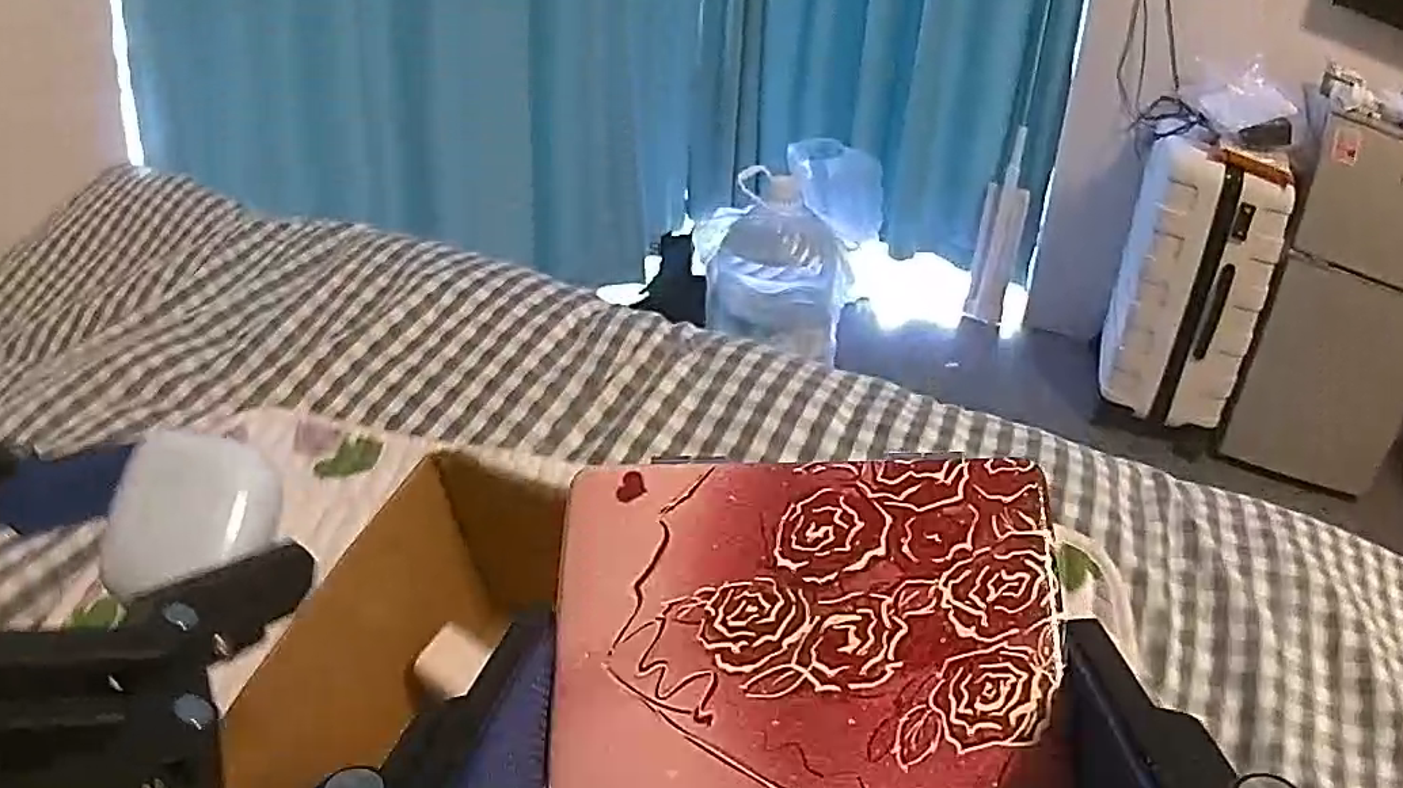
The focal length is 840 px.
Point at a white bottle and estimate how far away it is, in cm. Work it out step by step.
Location: (779, 261)
Edges: (721, 243), (842, 280)
Size in pixels = √((842 - 721)² + (280 - 243)²) = 127 px
True size ≈ 24.7 cm
Distance = focal length · true size / size in pixels = 840 · 24.7 / 127 = 163.4 cm
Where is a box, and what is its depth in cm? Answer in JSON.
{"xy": [462, 548], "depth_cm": 35.1}
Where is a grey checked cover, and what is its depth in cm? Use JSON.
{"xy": [1337, 665], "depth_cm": 37.1}
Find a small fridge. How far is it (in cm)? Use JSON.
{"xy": [1390, 224], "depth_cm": 133.0}
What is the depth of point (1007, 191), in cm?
205.5
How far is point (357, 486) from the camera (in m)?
0.431
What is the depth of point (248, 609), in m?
0.143
